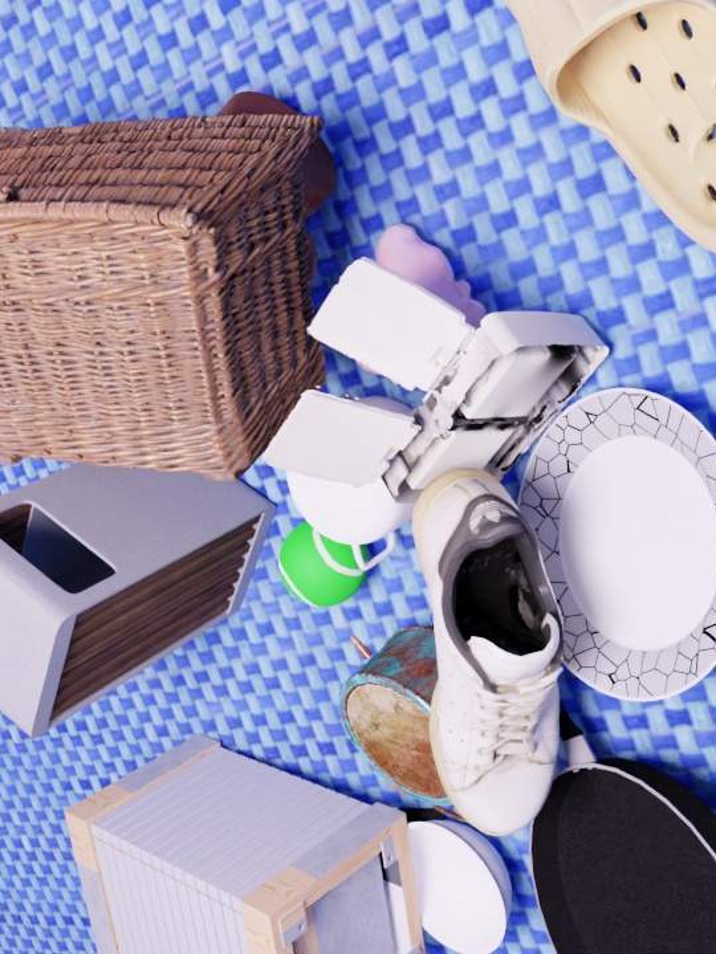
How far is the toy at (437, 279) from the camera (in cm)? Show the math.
Edges: (378, 238), (486, 312)
True size ≈ 8.5 cm
Size in pixels = sqrt((486 - 378)^2 + (312 - 238)^2) = 131 px
Focal length ≈ 1220 px
Distance = focal length * true size / size in pixels = 1220 * 8.5 / 131 = 79.2 cm
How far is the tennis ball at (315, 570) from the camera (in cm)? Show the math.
Edges: (279, 547), (361, 586)
True size ≈ 6.6 cm
Size in pixels = sqrt((361 - 279)^2 + (586 - 547)^2) = 91 px
Distance = focal length * true size / size in pixels = 1220 * 6.6 / 91 = 88.5 cm
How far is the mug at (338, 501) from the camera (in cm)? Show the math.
Edges: (359, 400), (361, 573)
True size ≈ 12.0 cm
Size in pixels = sqrt((361 - 359)^2 + (573 - 400)^2) = 173 px
Distance = focal length * true size / size in pixels = 1220 * 12.0 / 173 = 84.6 cm
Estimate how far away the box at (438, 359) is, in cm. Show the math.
Edges: (307, 330), (569, 400)
True size ≈ 16.3 cm
Size in pixels = sqrt((569 - 307)^2 + (400 - 330)^2) = 271 px
Distance = focal length * true size / size in pixels = 1220 * 16.3 / 271 = 73.4 cm
